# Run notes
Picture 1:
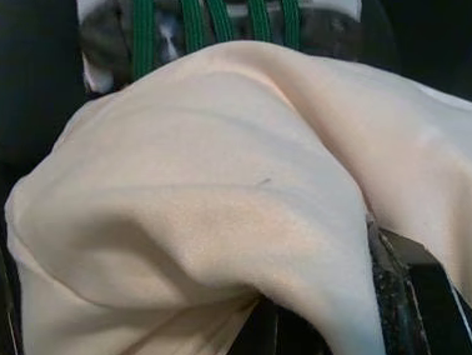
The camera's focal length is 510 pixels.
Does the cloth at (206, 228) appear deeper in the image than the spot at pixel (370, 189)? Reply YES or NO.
NO.

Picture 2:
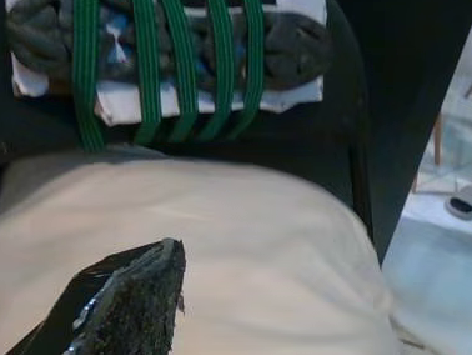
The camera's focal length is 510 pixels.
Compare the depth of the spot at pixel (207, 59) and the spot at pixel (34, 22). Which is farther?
The spot at pixel (207, 59).

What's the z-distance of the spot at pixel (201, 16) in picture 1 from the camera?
416 millimeters.

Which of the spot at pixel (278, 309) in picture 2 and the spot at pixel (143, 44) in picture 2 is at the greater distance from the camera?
The spot at pixel (143, 44) in picture 2.

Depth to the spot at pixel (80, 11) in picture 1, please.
395 millimeters.

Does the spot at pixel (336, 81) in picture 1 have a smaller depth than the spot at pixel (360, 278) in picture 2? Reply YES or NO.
YES.

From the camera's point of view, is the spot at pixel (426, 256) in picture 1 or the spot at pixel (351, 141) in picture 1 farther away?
The spot at pixel (351, 141) in picture 1.

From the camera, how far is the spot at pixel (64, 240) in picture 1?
101 millimeters.

